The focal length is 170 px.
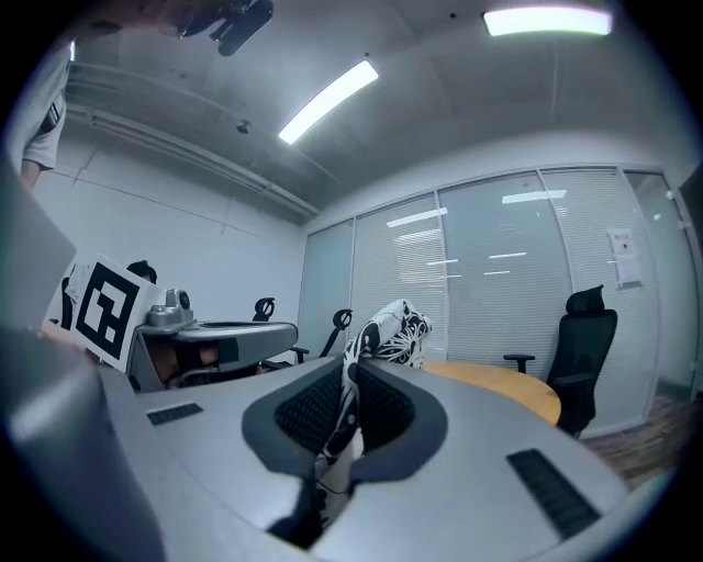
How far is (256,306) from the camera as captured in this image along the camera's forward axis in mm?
1322

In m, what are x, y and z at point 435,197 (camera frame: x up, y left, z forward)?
(0.832, -0.855, 1.507)

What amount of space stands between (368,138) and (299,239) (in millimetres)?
2039

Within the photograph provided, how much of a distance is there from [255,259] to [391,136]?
9.089 feet

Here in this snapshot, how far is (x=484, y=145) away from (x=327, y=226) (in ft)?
7.656

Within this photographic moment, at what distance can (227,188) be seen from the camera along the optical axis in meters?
2.032

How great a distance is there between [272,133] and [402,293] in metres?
2.396

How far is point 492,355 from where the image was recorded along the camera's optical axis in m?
0.975

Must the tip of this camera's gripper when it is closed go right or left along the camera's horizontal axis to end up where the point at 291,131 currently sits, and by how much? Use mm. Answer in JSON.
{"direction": "left", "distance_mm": 630}

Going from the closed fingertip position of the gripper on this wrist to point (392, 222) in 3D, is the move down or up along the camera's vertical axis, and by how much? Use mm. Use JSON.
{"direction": "up", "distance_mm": 684}

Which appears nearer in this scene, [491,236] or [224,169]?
[491,236]

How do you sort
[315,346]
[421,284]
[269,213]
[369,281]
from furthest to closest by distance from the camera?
[269,213], [315,346], [369,281], [421,284]

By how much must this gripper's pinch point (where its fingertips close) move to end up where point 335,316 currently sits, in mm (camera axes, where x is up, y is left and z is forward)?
(-267, 133, 1214)

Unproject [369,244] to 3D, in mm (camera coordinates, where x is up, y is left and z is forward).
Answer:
(402, -204, 1966)

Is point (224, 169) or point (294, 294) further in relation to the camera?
point (294, 294)

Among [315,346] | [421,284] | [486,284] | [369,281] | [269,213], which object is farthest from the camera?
[269,213]

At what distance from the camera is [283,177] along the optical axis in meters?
2.531

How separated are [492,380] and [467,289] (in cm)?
74.8

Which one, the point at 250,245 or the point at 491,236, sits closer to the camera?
the point at 491,236

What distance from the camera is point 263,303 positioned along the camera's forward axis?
3.941 feet

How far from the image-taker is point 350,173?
2.458 metres

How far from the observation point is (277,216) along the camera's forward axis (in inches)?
103.89

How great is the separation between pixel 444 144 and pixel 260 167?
2673 mm

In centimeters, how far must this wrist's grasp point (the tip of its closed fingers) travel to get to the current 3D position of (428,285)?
150.4

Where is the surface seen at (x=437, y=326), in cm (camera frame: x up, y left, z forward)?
(-42.8, -73.9, 131.6)

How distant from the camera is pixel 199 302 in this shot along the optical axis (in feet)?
5.462

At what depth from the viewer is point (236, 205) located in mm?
2136
